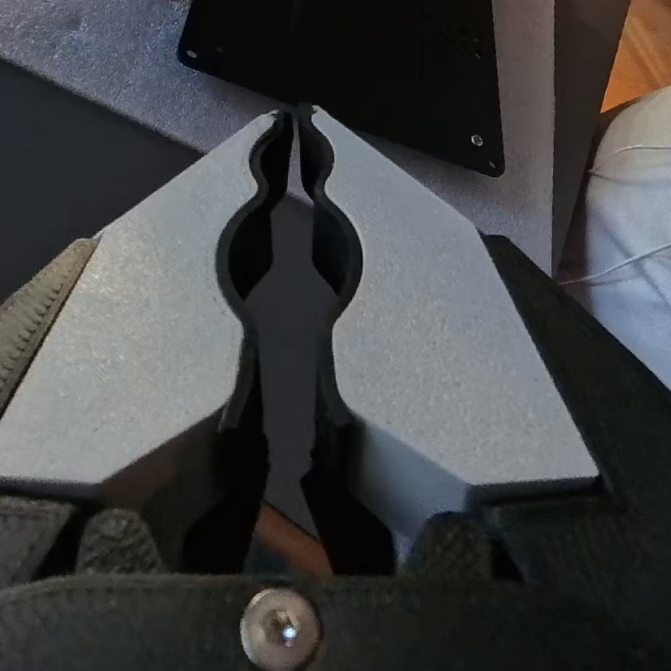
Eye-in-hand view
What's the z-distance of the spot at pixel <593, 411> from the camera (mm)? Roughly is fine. 76 millimeters
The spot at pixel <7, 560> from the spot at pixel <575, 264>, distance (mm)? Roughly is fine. 249 millimeters
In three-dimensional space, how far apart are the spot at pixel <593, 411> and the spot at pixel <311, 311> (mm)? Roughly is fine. 134 millimeters
